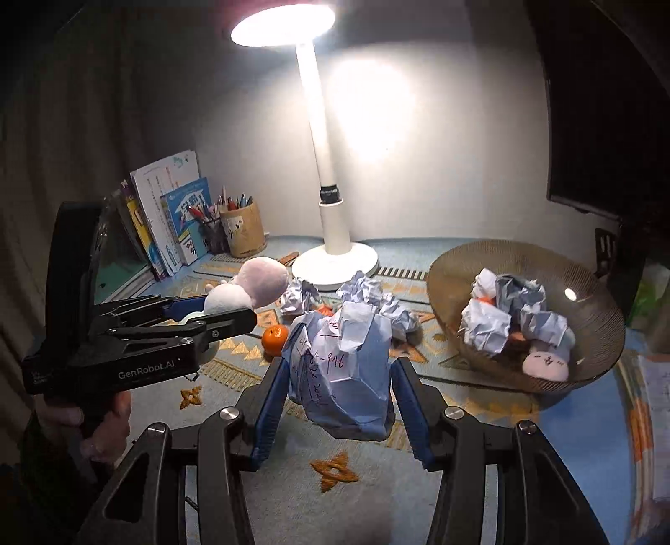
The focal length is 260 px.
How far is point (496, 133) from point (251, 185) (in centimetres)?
54.3

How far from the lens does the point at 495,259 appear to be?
0.340 m

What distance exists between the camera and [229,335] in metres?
0.158

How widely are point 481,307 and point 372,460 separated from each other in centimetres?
19.0

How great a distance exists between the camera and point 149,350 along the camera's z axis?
9.9cm

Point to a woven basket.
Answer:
(603, 327)

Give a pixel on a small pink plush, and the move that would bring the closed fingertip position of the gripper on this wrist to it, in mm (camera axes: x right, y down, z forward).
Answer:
[547, 365], offset (201, 29, 53)

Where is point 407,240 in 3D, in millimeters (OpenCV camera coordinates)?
(136, -112, 489)

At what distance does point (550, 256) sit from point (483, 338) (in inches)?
8.55

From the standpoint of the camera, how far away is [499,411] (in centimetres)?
20.1

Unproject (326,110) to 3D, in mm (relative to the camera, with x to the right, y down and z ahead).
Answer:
(-23, -353, 394)

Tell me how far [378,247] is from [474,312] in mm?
297

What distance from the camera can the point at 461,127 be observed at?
0.322m

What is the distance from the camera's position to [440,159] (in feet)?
1.220

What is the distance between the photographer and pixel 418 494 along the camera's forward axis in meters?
0.157

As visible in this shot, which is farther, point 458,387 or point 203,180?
point 203,180

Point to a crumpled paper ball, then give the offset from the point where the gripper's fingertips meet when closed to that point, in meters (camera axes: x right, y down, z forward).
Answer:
[341,369], offset (0.000, -0.007, -0.026)

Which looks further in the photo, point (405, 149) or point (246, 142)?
point (246, 142)

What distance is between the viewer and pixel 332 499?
165 millimetres

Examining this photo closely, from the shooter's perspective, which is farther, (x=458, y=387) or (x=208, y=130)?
(x=208, y=130)
